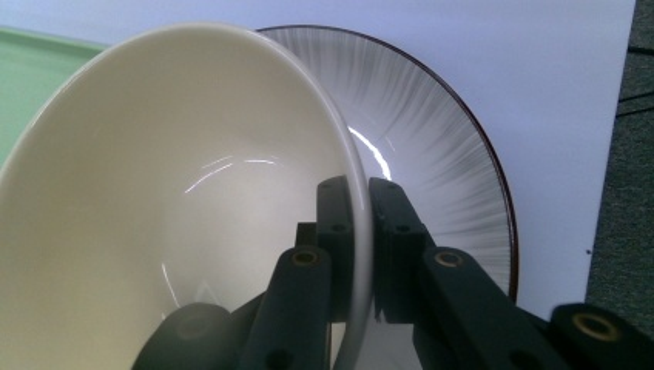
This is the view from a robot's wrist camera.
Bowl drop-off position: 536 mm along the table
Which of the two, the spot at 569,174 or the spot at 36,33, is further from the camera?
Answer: the spot at 36,33
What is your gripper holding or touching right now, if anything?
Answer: The gripper has the rim of a cream bowl between its fingers.
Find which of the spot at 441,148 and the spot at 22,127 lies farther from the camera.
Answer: the spot at 22,127
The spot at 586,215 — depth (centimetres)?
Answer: ~12.9 cm
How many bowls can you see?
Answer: One bowl
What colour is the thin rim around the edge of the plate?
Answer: The plate's rim is dark brown.
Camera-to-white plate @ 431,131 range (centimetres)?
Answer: ~13.0 cm
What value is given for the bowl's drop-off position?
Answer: 536 mm
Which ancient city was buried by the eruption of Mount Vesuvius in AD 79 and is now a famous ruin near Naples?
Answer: Pompeii
